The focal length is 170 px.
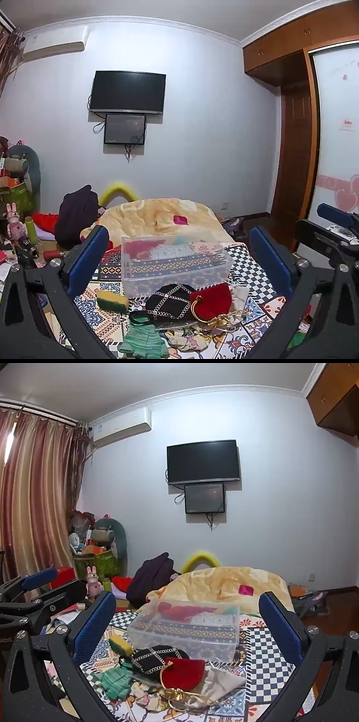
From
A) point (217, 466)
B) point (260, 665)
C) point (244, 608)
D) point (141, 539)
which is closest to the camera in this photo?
point (260, 665)

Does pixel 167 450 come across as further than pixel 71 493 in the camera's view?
No

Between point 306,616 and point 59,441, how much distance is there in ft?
11.00

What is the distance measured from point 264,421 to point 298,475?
0.69 metres

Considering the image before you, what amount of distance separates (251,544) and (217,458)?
3.031ft

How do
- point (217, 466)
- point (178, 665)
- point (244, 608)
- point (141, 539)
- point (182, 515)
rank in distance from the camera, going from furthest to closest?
point (141, 539) → point (182, 515) → point (217, 466) → point (244, 608) → point (178, 665)

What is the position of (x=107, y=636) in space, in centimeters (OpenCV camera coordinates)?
(-21.8, 27.8, 41.9)

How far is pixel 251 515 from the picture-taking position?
1579mm

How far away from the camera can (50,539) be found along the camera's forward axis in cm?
151.2

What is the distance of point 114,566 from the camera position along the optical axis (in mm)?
1844

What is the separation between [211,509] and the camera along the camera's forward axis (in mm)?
1613

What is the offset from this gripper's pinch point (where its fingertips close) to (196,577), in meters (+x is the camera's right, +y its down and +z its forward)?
(0.095, 0.170, 0.900)

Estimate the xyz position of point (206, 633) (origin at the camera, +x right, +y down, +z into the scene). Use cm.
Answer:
(7.1, 25.1, 42.0)

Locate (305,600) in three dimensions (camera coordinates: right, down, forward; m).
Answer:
(1.118, 0.512, 1.160)

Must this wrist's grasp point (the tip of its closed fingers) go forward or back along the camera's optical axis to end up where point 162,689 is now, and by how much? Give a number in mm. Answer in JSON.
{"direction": "forward", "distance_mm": 106}

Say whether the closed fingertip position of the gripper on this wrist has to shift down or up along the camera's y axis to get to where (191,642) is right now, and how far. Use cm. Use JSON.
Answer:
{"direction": "down", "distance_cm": 16.6}

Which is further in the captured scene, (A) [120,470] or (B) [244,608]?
(A) [120,470]

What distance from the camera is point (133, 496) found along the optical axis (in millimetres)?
1899

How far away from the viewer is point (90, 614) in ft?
0.27

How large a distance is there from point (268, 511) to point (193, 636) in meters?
1.51

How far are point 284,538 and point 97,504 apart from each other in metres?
2.28

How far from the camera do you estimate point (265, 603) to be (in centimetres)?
9.5

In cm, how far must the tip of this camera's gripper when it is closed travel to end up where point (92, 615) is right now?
7.3

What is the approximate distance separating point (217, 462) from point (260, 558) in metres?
1.07

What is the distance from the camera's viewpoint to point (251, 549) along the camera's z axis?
1.64 m

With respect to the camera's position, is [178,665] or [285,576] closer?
[178,665]

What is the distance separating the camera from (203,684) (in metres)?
0.21
